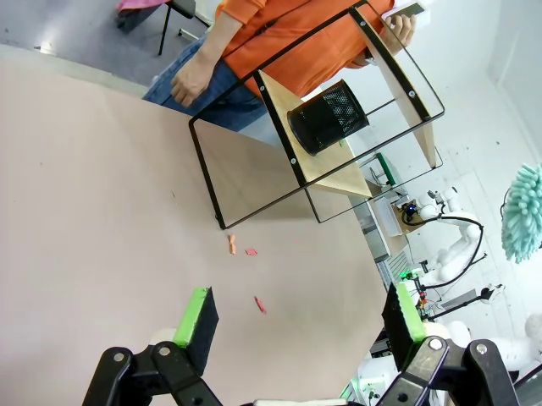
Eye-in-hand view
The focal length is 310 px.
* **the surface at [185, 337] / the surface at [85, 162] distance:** 0.30m.
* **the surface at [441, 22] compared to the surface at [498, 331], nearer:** The surface at [441, 22].
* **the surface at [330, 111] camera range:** 0.42m.
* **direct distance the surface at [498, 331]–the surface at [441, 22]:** 3.95m.
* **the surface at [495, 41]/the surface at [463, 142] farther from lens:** The surface at [463, 142].
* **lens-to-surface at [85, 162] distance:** 0.32m.
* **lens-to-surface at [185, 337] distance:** 0.11m.
